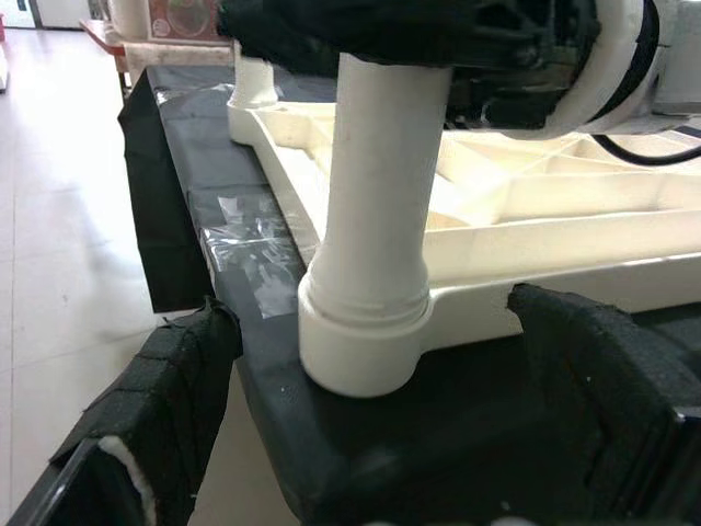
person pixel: person not found
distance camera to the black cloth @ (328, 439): 17.1 cm
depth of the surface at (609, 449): 6.9 cm
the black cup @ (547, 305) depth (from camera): no black cup in this image
